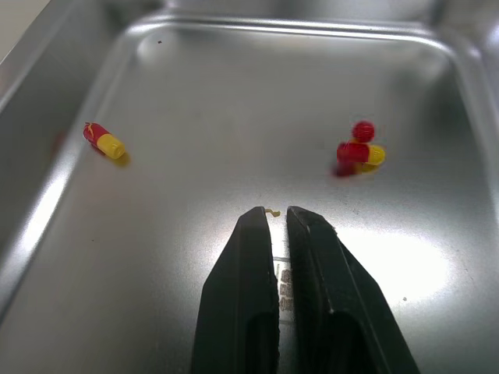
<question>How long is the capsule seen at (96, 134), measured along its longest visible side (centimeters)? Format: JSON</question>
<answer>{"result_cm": 1.7}</answer>
